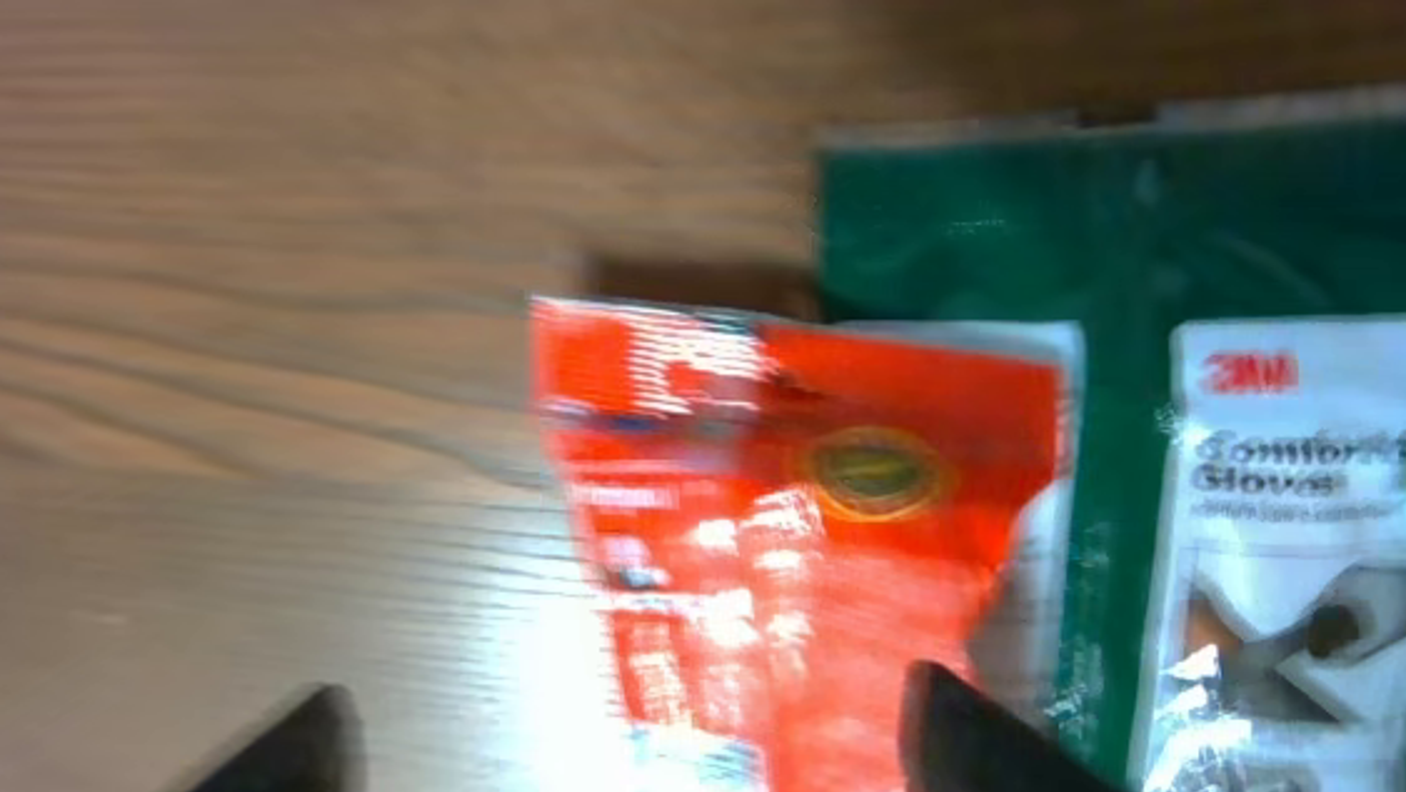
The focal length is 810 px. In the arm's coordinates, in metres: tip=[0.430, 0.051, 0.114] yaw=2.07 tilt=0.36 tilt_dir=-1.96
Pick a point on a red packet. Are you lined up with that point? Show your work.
Red packet: at (792, 550)
Where the gripper would land: (701, 550)
Error right in the picture: about 0.019 m
Error up in the picture: about 0.003 m
Picture right, in the arm's axes = (cos(yaw), sin(yaw)) = (cos(2.07), sin(2.07)) = (-0.479, 0.878)
Picture up, in the arm's axes = (-sin(yaw), cos(yaw)) = (-0.878, -0.479)
Move = error right * picture right + error up * picture up = 0.019 * (-0.479, 0.878) + 0.003 * (-0.878, -0.479) = (-0.012, 0.015) m
New position = tip + move = (0.430, 0.051) + (-0.012, 0.015) = (0.418, 0.066) m
Length of the move = sqrt((-0.012)^2 + 0.015^2) = 0.019 m
Lined up (within 0.02 m)? 0.019 < 0.02, so yes
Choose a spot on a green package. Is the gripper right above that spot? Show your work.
Green package: at (1120, 450)
Where the gripper would land: (701, 550)
Error right in the picture: about 0.087 m
Error up in the picture: about 0.022 m
Picture right, in the arm's axes = (cos(yaw), sin(yaw)) = (cos(2.07), sin(2.07)) = (-0.479, 0.878)
Picture up, in the arm's axes = (-sin(yaw), cos(yaw)) = (-0.878, -0.479)
Move = error right * picture right + error up * picture up = 0.087 * (-0.479, 0.878) + 0.022 * (-0.878, -0.479) = (-0.061, 0.066) m
New position = tip + move = (0.430, 0.051) + (-0.061, 0.066) = (0.369, 0.117) m
Length of the move = sqrt((-0.061)^2 + 0.066^2) = 0.090 m
Lined up (within 0.02 m)? 0.090 >= 0.02, so no
